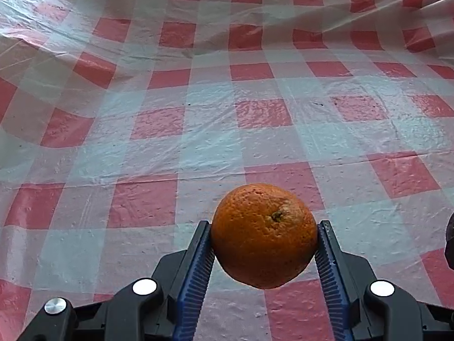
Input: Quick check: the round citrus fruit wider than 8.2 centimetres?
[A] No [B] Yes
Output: A
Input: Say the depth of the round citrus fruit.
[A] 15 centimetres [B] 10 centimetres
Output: B
